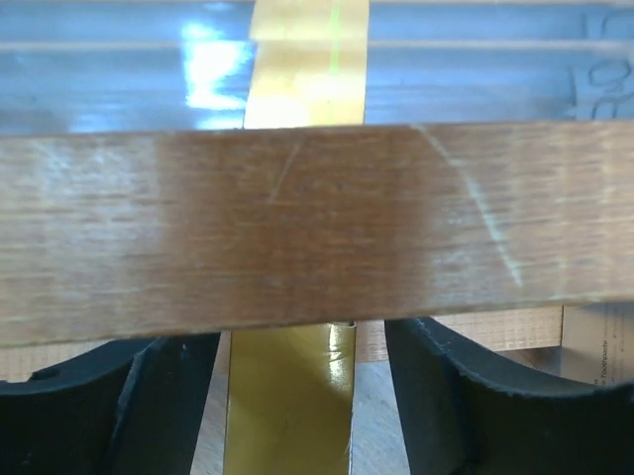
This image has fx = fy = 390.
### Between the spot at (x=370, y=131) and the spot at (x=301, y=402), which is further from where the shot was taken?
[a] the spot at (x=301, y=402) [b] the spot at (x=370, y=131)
[a]

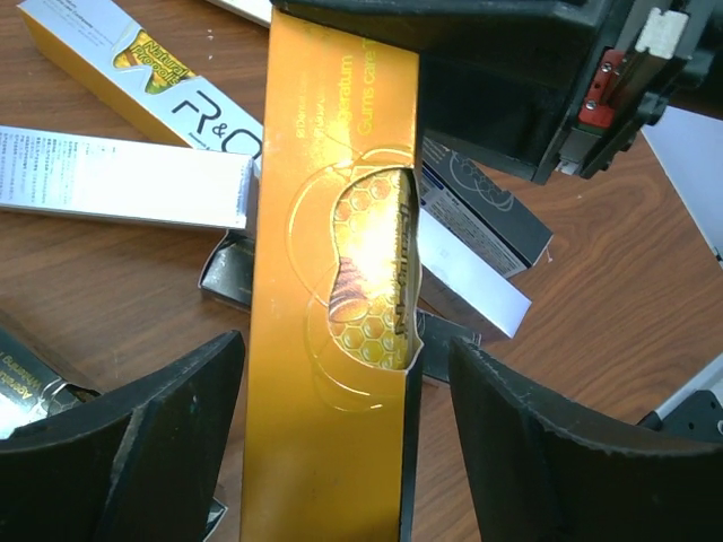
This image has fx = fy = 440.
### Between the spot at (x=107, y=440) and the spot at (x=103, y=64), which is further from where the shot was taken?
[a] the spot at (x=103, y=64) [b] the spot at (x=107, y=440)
[a]

